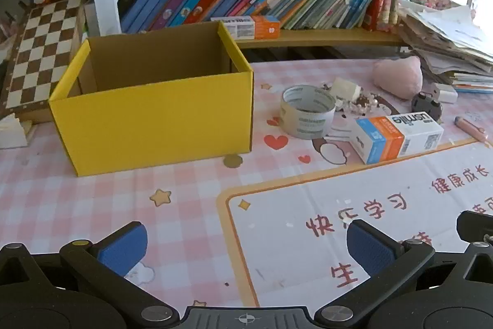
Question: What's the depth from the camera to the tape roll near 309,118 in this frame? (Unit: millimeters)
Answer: 416

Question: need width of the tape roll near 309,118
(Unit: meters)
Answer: 0.076

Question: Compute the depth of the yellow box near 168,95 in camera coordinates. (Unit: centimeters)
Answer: 32.7

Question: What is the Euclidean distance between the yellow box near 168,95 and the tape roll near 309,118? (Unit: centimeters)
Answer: 19.5

